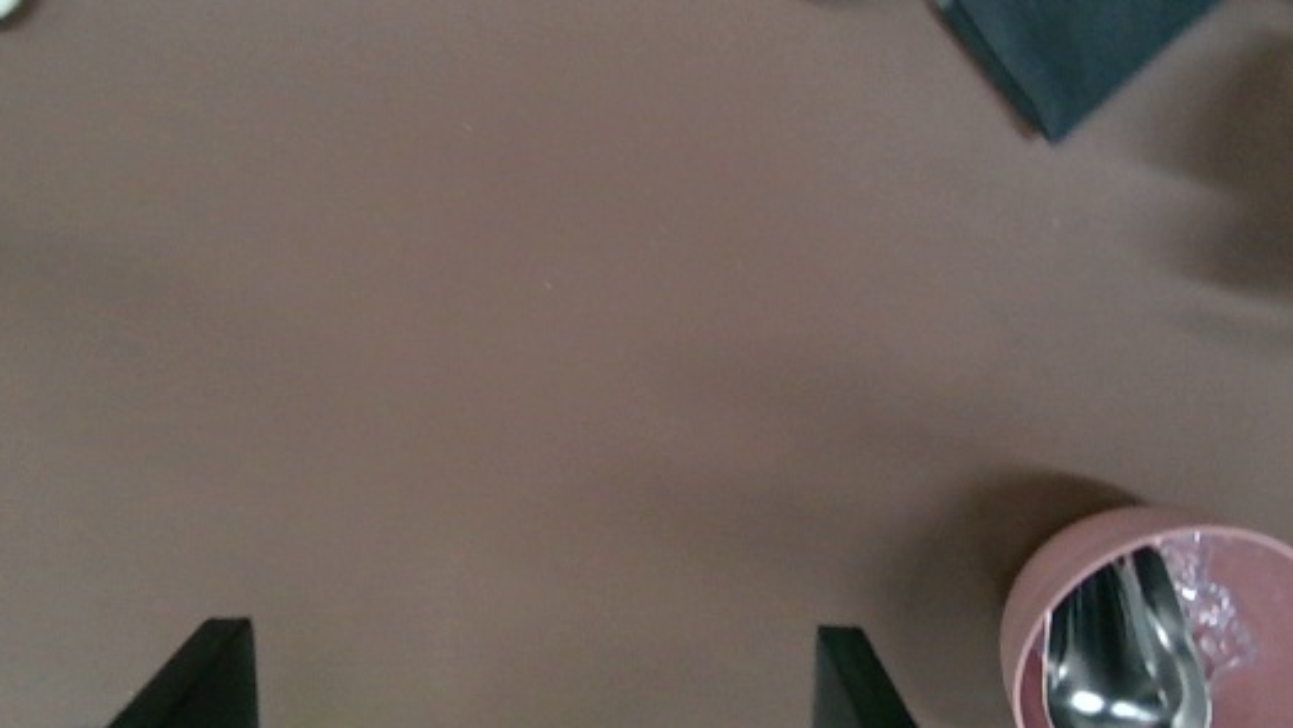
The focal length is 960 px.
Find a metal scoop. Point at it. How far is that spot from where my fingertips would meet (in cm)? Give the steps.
Where the fingertips would meet: at (543, 648), depth ≈ 16.4 cm
Metal scoop: at (1124, 667), depth ≈ 57.4 cm
Ahead = object depth - fingertip depth = 57.4 - 16.4 = 41.0 cm
Right of the fingertips ≈ 32.7 cm
Down from the fingertips ≈ 16.3 cm
Distance = sqrt(ahead^2 + right^2 + down^2) = sqrt(41.0^2 + 32.7^2 + 16.3^2) = 54.9 cm
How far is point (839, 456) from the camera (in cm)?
61.6
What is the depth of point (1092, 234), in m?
0.58
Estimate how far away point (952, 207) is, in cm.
57.6
